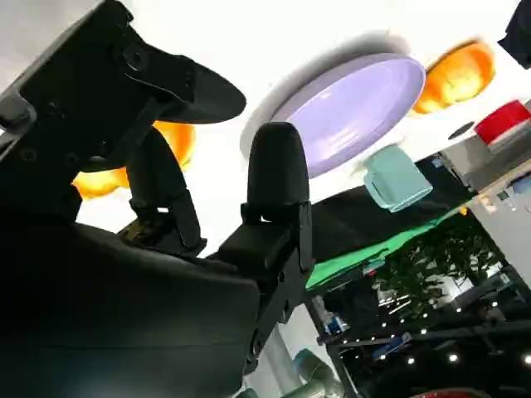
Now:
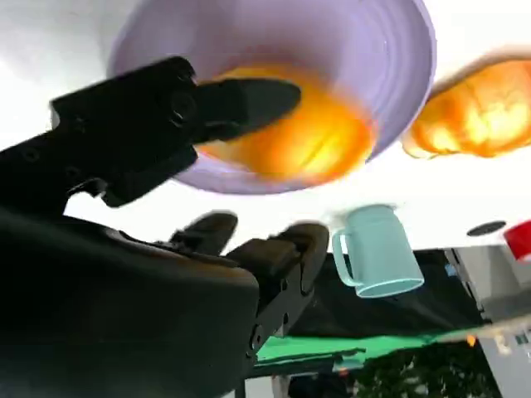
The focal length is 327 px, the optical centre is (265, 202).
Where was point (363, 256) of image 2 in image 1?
[388, 186]
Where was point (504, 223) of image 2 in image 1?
[473, 122]
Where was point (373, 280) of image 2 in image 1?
[400, 199]
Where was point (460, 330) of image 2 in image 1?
[456, 207]
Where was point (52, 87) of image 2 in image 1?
[212, 162]
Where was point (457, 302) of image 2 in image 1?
[448, 186]
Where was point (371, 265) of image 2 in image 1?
[396, 190]
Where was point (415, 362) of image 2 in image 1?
[420, 246]
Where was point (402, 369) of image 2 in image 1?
[412, 255]
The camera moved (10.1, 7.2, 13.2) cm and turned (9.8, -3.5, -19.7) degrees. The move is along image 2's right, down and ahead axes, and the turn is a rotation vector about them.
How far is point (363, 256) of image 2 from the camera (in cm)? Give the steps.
Match in image 1: (388, 186)
Lens distortion: small
With the camera's turn undone = (388, 186) rotated by (-9.8, 3.5, 19.7) degrees = (402, 289)
Disparity in x = 402 - 363 = 39 px
Pixels from centre = 402 - 265 = 137 px
Depth = (focal length * move right - pixels from centre * move ahead) / disparity = (327 * 10.1 - 137 * 13.2) / 39 = (3302.7 - 1808.4) / 39 = 1494.3 / 39 = 38.3 cm
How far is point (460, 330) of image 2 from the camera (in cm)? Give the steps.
Match in image 1: (456, 207)
Lens distortion: small
With the camera's turn undone = (456, 207) rotated by (-9.8, 3.5, 19.7) degrees = (467, 337)
Disparity in x = 467 - 460 = 7 px, too small to triangulate
Estimated depth ≈ 92.6 cm
